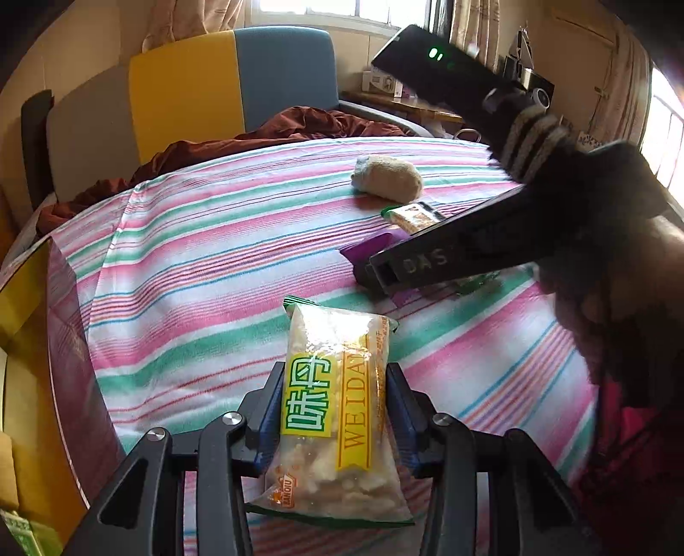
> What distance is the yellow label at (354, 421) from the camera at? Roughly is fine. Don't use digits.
Nine centimetres.
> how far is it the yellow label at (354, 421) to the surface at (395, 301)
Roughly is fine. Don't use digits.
Ten centimetres.
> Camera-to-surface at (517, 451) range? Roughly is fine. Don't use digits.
Six centimetres.
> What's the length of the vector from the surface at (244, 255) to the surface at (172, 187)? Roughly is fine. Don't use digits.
Twenty centimetres.
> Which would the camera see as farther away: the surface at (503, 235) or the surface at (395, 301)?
The surface at (395, 301).
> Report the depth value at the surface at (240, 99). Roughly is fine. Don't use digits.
Sixty-four centimetres.
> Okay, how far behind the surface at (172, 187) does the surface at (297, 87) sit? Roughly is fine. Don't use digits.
Forty-two centimetres.
